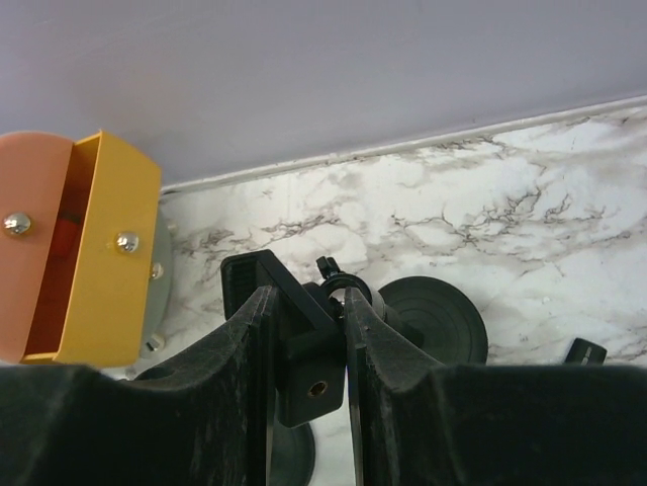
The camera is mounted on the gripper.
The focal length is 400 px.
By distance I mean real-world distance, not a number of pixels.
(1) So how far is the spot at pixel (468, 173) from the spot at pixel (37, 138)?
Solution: 42.7 cm
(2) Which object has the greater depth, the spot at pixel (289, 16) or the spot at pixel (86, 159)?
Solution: the spot at pixel (86, 159)
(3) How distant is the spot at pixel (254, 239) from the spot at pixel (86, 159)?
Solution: 20.0 cm
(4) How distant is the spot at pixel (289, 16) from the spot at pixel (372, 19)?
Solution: 6.6 cm
